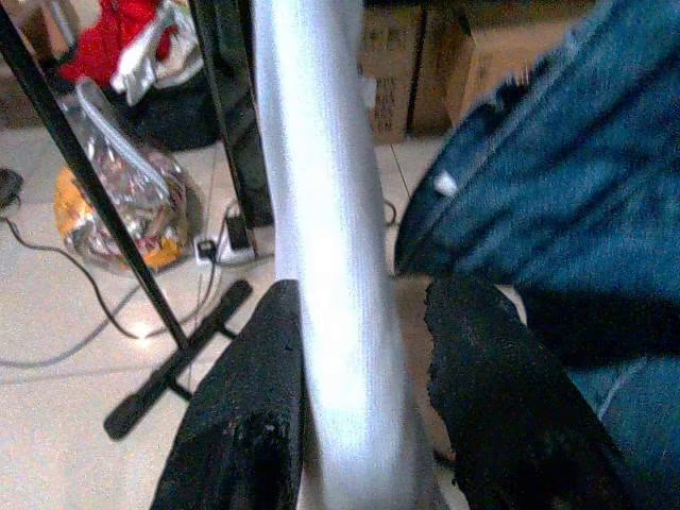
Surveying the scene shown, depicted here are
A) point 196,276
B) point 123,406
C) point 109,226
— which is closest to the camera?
point 109,226

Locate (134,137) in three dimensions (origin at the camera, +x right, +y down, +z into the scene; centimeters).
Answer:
(-51.8, -28.1, 106.4)

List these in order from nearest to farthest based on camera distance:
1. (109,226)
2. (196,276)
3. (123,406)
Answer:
1. (109,226)
2. (123,406)
3. (196,276)

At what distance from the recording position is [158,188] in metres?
0.973

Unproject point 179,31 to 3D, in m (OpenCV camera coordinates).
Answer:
(-0.510, -0.682, 1.330)

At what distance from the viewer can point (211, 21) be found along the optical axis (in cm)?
79.4

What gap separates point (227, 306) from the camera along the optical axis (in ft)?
3.145

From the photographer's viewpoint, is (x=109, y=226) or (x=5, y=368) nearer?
(x=109, y=226)

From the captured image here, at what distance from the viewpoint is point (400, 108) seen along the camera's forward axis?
1305mm

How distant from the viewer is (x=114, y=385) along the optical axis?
0.872m

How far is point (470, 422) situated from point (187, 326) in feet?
3.200

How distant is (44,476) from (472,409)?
3.168 feet

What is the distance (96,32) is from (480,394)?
4.975ft

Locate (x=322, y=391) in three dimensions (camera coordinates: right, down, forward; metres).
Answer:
(-0.004, 0.024, 0.075)

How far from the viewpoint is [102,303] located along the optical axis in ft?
3.276

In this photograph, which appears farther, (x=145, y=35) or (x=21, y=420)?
(x=145, y=35)

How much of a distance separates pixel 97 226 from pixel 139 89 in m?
0.469

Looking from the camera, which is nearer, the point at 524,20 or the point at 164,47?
the point at 524,20

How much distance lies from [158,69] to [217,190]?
1.300 feet

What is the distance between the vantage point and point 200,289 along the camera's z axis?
3.362 feet

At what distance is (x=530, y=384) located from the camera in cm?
6.5

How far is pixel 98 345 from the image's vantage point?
929 mm
